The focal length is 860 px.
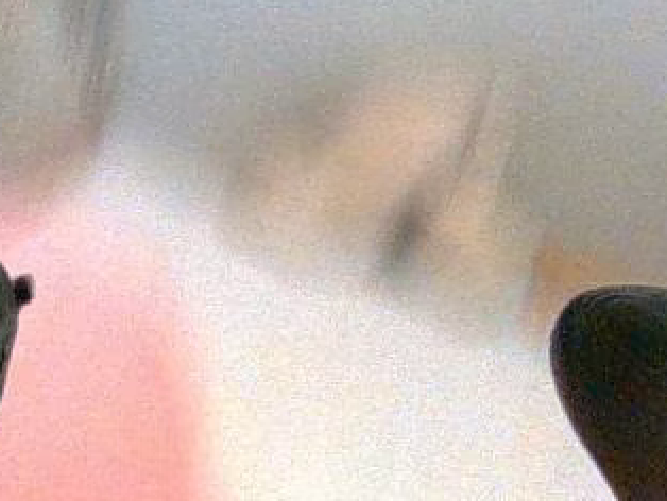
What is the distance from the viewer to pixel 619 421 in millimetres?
97

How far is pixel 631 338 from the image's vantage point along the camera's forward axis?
9.4cm

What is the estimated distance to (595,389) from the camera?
0.101 m

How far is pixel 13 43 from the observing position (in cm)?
86.9

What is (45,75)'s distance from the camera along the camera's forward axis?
3.253 ft

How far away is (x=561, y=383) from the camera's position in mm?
109
